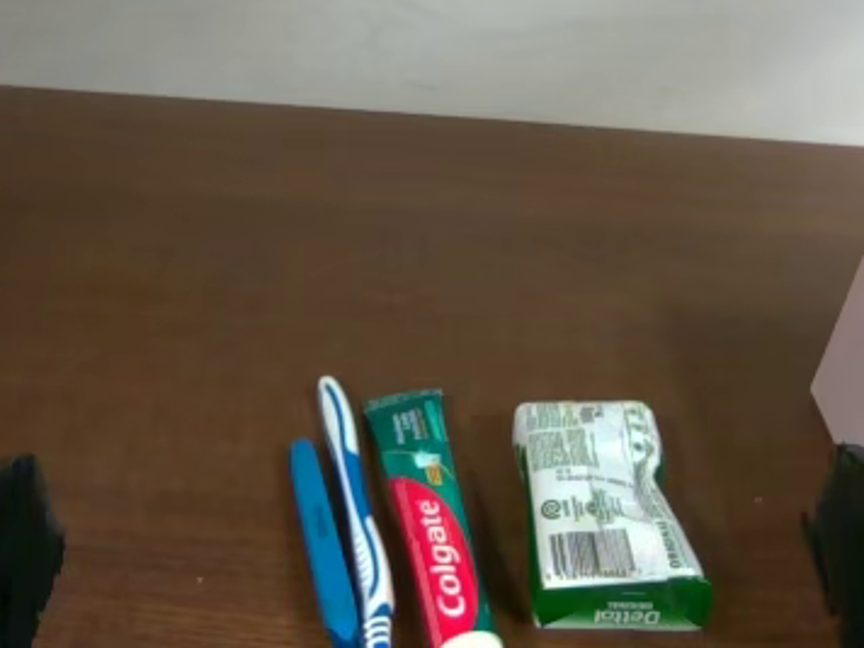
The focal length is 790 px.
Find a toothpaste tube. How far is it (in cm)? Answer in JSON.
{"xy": [404, 416], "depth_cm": 32.8}
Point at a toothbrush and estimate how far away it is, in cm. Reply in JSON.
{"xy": [372, 566], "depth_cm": 26.3}
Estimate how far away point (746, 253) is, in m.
0.474
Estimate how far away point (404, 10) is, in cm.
59.6
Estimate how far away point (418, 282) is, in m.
0.431
